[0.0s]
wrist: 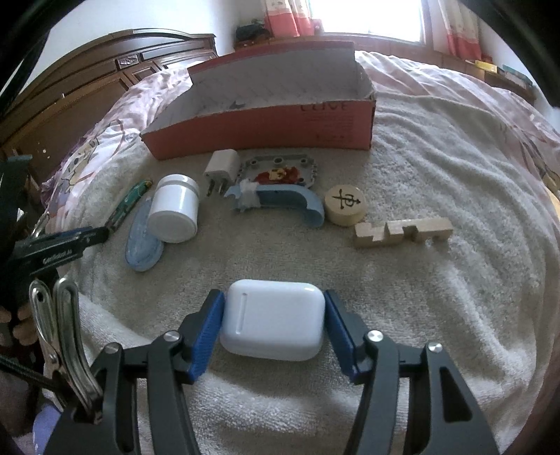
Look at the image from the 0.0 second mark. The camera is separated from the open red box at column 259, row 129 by 0.187 meters.
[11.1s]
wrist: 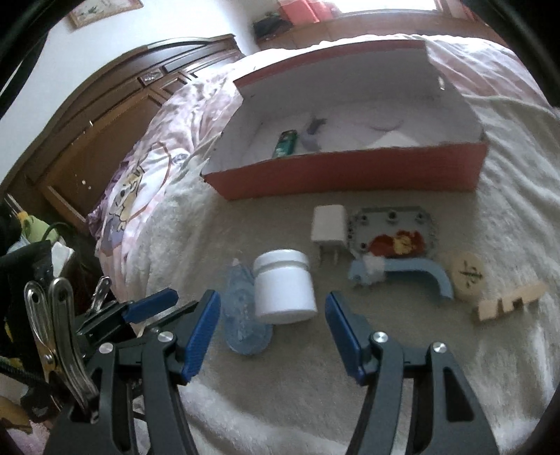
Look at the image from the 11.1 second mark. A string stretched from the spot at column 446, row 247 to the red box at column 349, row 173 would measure 0.096 meters.
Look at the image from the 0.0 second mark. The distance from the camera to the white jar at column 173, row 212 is 0.140 meters.
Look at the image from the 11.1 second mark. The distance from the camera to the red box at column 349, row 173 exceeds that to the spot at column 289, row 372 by 0.024 meters.
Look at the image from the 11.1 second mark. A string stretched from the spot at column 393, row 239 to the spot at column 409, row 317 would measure 0.054 meters.
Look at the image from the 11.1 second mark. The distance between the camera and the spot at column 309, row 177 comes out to 0.177 meters.
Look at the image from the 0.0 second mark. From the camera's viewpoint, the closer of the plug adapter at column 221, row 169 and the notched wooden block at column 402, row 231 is the notched wooden block.
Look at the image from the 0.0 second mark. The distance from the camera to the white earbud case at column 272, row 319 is 0.101 meters.
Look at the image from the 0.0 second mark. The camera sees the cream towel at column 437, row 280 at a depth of 0.105 meters.
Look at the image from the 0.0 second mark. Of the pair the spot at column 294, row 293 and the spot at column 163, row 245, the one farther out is the spot at column 163, row 245.
